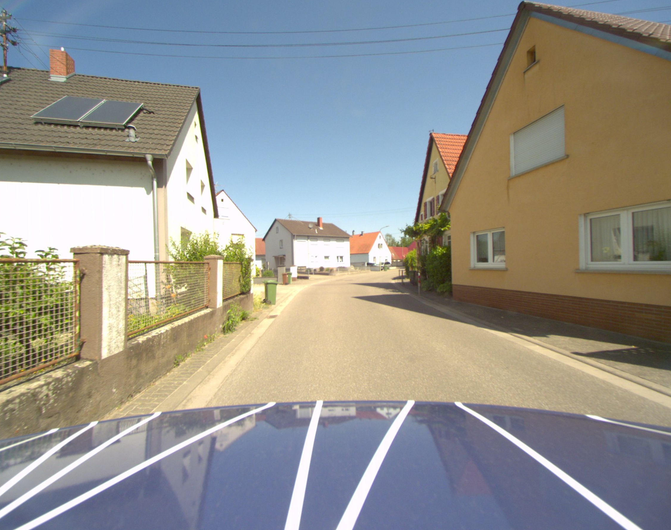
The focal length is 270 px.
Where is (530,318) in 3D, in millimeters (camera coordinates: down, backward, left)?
(1417, -7513, -5140)

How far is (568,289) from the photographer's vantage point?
6580 millimetres

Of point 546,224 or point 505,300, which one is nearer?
point 546,224

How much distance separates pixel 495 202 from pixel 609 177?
2901mm

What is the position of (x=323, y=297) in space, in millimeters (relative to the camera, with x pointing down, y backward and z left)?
(1617, -13315, 686)

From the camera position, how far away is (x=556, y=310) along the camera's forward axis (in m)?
6.89

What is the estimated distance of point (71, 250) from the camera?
6787 mm

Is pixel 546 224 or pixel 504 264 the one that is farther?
pixel 504 264

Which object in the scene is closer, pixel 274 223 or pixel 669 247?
pixel 669 247

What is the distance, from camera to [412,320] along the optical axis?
8097 mm

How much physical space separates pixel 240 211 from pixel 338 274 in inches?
557

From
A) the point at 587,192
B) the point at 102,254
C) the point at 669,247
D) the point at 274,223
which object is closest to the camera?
the point at 669,247

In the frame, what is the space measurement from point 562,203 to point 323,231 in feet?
135

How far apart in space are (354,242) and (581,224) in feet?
193

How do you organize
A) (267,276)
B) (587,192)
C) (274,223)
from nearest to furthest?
(587,192), (267,276), (274,223)

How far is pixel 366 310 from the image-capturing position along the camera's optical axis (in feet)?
31.8

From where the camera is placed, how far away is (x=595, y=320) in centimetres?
606

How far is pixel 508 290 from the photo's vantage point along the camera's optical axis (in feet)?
26.9

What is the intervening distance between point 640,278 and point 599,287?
63 cm

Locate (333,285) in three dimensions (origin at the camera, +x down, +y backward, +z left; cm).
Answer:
(160, -2128, 28)

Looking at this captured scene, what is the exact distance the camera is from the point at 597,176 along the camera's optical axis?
597 cm

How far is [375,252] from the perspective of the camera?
5945 cm

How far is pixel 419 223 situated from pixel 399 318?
11.1 meters
